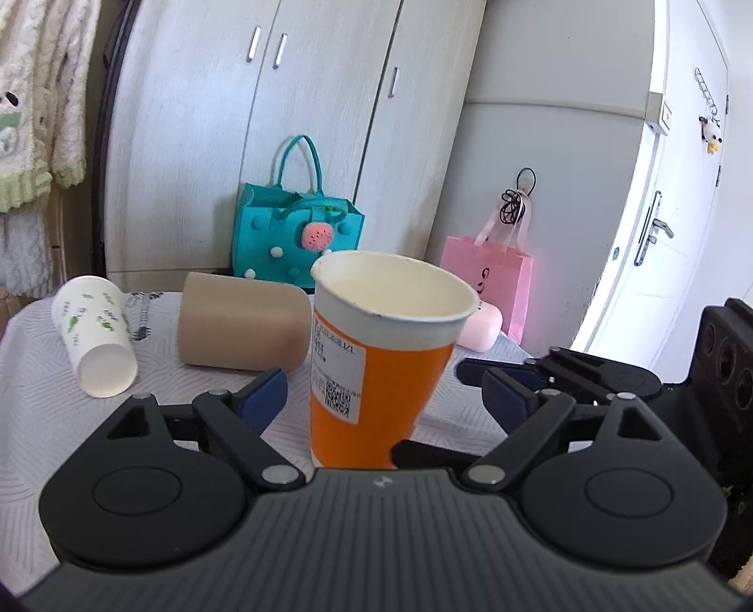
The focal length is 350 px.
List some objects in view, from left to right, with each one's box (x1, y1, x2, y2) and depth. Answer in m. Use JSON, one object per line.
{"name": "white paper cup", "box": [51, 276, 138, 398], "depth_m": 0.186}
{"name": "white wardrobe", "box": [102, 0, 486, 291], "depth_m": 0.660}
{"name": "white door", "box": [104, 0, 279, 272], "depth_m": 0.607}
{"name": "brown cup", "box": [177, 273, 311, 371], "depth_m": 0.239}
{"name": "teal handbag", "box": [232, 135, 364, 289], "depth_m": 0.722}
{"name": "white door", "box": [241, 0, 399, 199], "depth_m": 0.781}
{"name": "pink rounded object", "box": [301, 222, 334, 252], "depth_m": 0.738}
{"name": "orange paper cup", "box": [311, 251, 479, 469], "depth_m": 0.138}
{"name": "white door", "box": [355, 0, 486, 258], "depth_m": 0.987}
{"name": "pink gift bag", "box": [440, 191, 533, 345], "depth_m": 0.926}
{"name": "pink rounded object", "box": [457, 302, 503, 352], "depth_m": 0.389}

